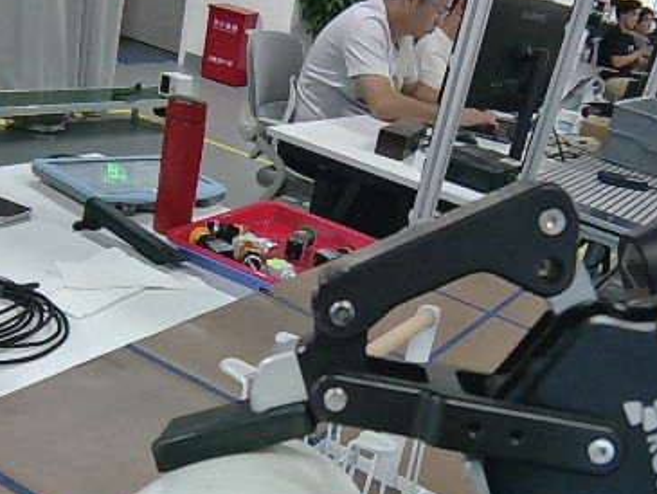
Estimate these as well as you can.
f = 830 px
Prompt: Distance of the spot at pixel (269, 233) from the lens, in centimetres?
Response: Roughly 145.8 centimetres.

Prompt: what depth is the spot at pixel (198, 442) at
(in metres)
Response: I'd estimate 0.183 metres.

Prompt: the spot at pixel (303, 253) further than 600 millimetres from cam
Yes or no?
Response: yes

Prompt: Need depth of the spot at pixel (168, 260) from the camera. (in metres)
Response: It's 1.259 metres away.

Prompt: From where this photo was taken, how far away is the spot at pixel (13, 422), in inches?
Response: Maybe 28.0 inches.

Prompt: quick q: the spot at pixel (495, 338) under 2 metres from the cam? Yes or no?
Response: yes

